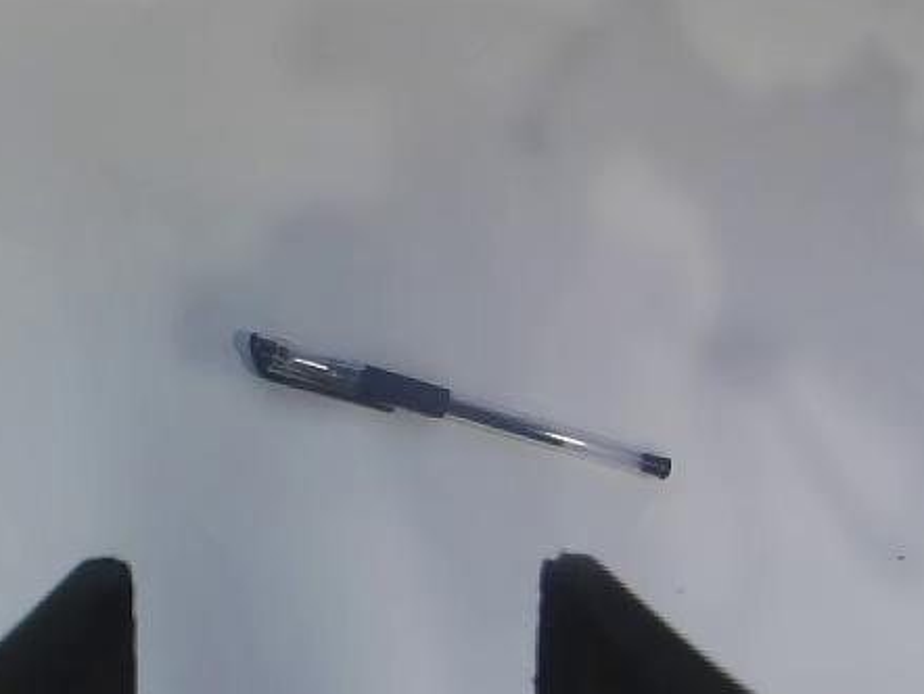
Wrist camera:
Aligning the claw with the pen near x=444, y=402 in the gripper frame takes 4 cm right and 6 cm down.
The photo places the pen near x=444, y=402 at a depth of 33 cm.
